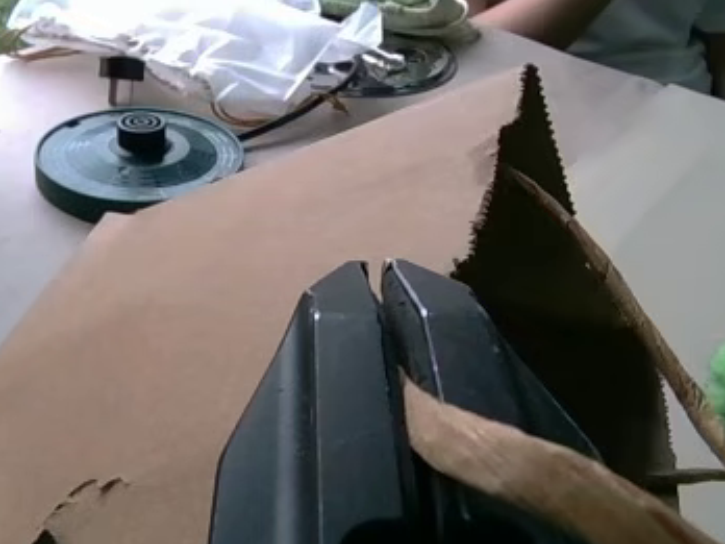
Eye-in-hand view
Farther one, point (40, 178) or point (142, 88)?
Options: point (40, 178) | point (142, 88)

point (142, 88)

is point (101, 21) behind point (90, 211) depth-wise
Options: Yes | No

Yes

distance camera point (298, 138)
Options: 53 cm | 26 cm

53 cm

How far from point (153, 190) is point (101, 21)?
Options: 12 cm | 20 cm

20 cm

Which of the two, point (153, 190) or point (384, 107), is further from the camera?
Options: point (384, 107) | point (153, 190)

point (384, 107)

